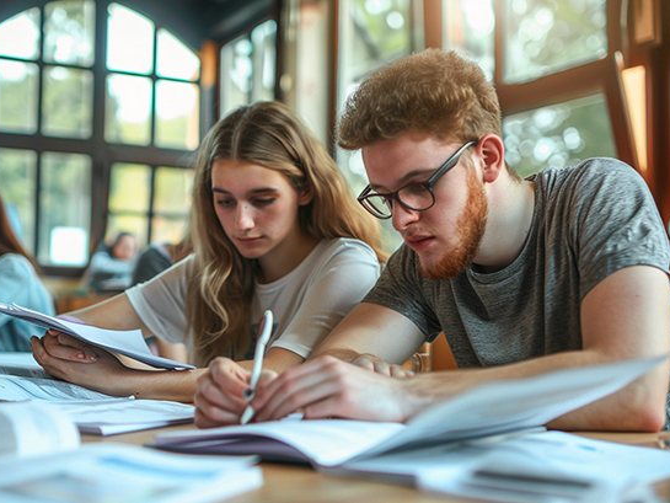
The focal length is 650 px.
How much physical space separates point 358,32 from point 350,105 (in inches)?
155

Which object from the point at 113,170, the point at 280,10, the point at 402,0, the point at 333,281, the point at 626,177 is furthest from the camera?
the point at 113,170

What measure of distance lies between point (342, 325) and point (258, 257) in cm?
55

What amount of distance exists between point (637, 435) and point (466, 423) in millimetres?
332

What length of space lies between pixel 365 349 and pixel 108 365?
479mm

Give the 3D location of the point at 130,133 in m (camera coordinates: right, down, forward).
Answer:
(-2.06, -1.19, 6.59)

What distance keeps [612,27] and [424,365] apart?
2002 millimetres

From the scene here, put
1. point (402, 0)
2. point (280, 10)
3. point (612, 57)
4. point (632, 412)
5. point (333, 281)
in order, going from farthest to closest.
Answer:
1. point (280, 10)
2. point (402, 0)
3. point (612, 57)
4. point (333, 281)
5. point (632, 412)

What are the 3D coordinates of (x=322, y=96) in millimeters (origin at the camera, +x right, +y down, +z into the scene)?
(-96, -1214, 5117)

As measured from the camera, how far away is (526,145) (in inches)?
137

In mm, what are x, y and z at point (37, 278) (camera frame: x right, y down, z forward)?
(-1237, 112, 2714)

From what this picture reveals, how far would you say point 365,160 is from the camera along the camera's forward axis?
1.17m

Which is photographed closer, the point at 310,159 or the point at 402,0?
the point at 310,159

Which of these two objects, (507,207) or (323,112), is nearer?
(507,207)

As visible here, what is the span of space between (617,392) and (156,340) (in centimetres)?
199

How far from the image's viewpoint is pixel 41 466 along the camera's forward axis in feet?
1.44

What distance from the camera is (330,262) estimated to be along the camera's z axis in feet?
5.16

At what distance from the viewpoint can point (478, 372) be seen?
827 mm

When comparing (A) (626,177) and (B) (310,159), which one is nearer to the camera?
(A) (626,177)

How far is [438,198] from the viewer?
3.69 feet

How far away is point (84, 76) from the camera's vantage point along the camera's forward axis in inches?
256

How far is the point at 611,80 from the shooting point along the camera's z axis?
292cm

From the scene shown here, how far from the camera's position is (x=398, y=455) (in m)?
0.60
